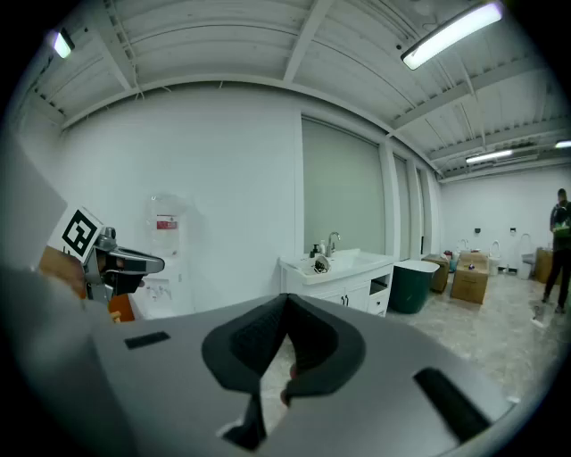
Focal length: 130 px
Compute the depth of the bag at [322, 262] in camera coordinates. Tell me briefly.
From where the picture was taken, the bag at [322, 262] is about 91.4 centimeters away.
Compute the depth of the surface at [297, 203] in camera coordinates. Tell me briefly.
From where the picture was taken, the surface at [297, 203] is about 131.3 centimeters away.
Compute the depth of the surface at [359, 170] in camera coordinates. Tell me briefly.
From where the picture was taken, the surface at [359, 170] is about 182.7 centimeters away.
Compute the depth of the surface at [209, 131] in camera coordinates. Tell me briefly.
From where the picture was taken, the surface at [209, 131] is about 104.8 centimeters away.
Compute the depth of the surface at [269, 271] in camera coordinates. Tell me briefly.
From where the picture was taken, the surface at [269, 271] is about 122.7 centimeters away.
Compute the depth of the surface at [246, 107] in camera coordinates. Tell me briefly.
From where the picture was taken, the surface at [246, 107] is about 115.1 centimeters away.
